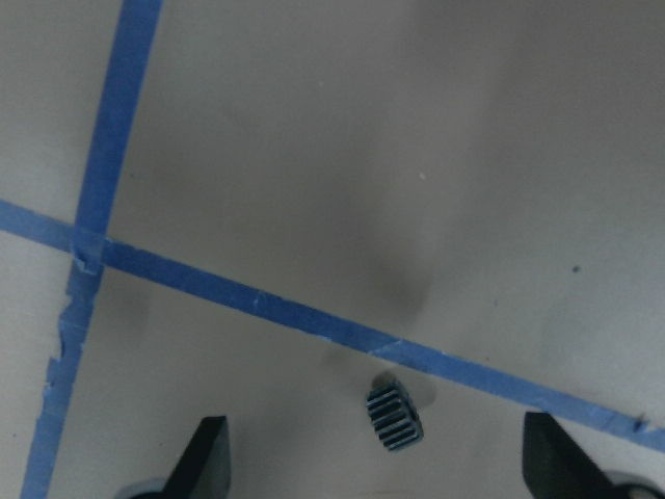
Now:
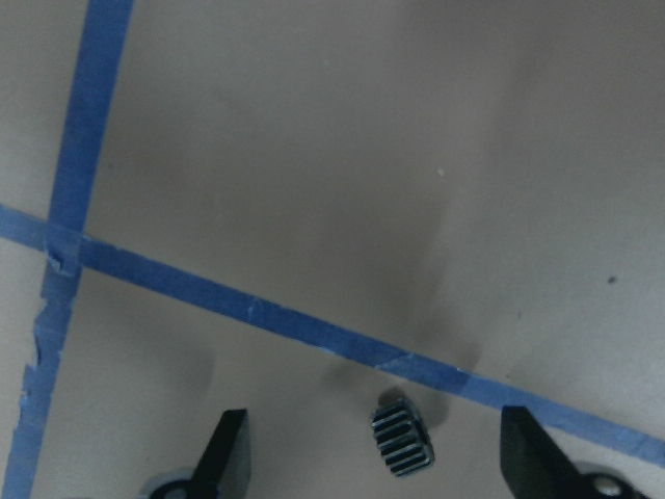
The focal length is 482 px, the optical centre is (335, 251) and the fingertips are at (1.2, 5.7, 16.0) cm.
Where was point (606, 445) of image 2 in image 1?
[579, 422]
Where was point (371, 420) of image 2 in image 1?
[365, 400]
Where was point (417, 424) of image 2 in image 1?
[407, 403]
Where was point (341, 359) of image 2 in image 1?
[337, 346]
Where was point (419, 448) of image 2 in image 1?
[409, 423]
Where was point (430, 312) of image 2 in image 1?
[417, 302]
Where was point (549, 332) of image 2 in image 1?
[522, 318]
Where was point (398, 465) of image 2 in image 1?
[390, 439]
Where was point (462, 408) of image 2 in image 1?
[448, 388]
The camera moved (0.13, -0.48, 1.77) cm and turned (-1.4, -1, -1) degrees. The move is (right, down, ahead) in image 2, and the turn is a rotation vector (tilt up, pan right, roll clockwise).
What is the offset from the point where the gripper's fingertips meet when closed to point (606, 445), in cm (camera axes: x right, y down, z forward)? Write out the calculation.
Match in image 1: (579, 422)
Lens distortion: small
Corrected for the turn = (579, 422) rotated by (1.4, 1, 1) degrees = (585, 415)
Parallax in y = 415 - 445 = -30 px
Pixels from centre = 415 - 251 = 164 px
Depth = (focal length * move down - pixels from centre * move ahead) / parallax = (482 * (-0.48) - 164 * 1.77) / (-30) = (-231.36 - 290.28) / (-30) = -521.64 / (-30) = 17.4 cm
Right of the camera = (x - centre x) * depth / focal length = (606 - 335) * 17.4 / 482 = 9.8 cm
Down from the camera = (y - centre y) * depth / focal length = (445 - 251) * 17.4 / 482 = 7.0 cm
Offset = (right, down, depth) - fingertips = (9.8, 7.0, 17.4) - (1.2, 5.7, 16.0) = (8.6, 1.3, 1.4) cm
If I closed now, would that point be between the fingertips? no
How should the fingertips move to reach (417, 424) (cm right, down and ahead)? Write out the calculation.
Match in image 1: (407, 403)
Lens distortion: small
Corrected for the turn = (407, 403) rotated by (1.4, 1, 1) degrees = (413, 392)
Parallax in y = 392 - 424 = -32 px
Pixels from centre = 392 - 251 = 141 px
Depth = (focal length * move down - pixels from centre * move ahead) / parallax = (482 * (-0.48) - 141 * 1.77) / (-32) = (-231.36 - 249.57) / (-32) = -480.93 / (-32) = 15.0 cm
Right of the camera = (x - centre x) * depth / focal length = (417 - 335) * 15.0 / 482 = 2.6 cm
Down from the camera = (y - centre y) * depth / focal length = (424 - 251) * 15.0 / 482 = 5.4 cm
Offset = (right, down, depth) - fingertips = (2.6, 5.4, 15.0) - (1.2, 5.7, 16.0) = (1.4, -0.3, -1.0) cm
If I closed now, would that point be between the fingertips? yes
